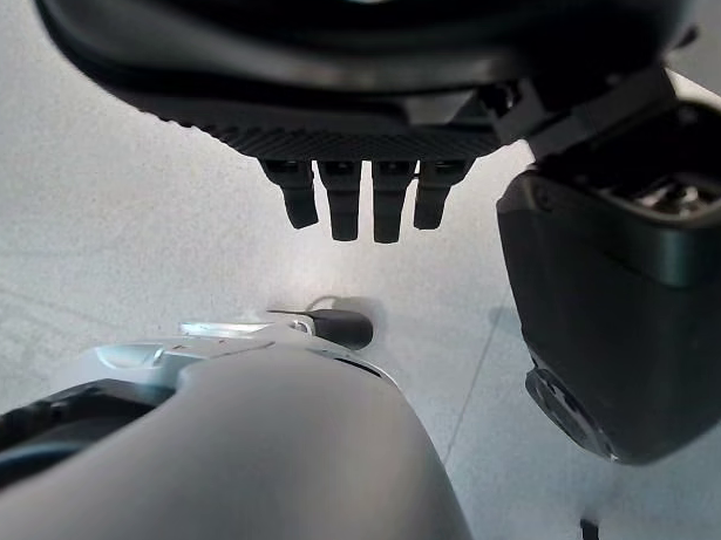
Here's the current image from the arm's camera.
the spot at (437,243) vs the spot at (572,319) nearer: The spot at (572,319).
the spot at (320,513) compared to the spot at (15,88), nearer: The spot at (320,513).
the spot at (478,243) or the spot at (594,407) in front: The spot at (594,407).
